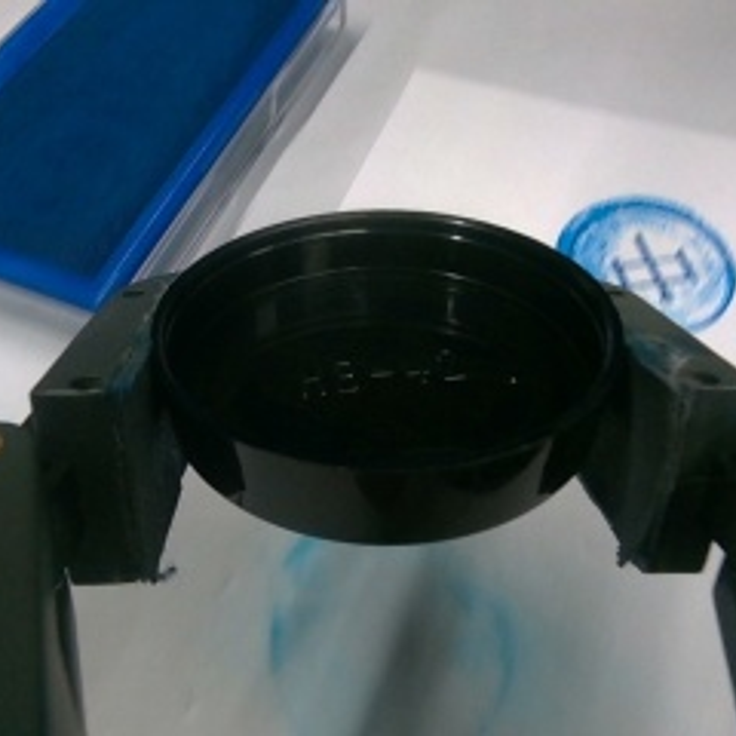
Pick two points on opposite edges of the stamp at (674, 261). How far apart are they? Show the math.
Actual size ~ 4.0 cm
Edge pixels: (587, 212), (734, 294)
Size in pixels = sqrt((734 - 587)**2 + (294 - 212)**2) = 168 px
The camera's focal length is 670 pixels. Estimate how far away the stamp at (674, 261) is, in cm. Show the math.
Depth = focal length * actual size / size in pixels = 670 * 4.0 / 168 = 16.0 cm
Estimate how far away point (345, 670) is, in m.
0.12
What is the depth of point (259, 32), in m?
0.20
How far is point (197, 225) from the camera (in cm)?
17.1
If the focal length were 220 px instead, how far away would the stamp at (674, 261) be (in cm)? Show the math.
Depth = focal length * actual size / size in pixels = 220 * 4.0 / 168 = 5.2 cm
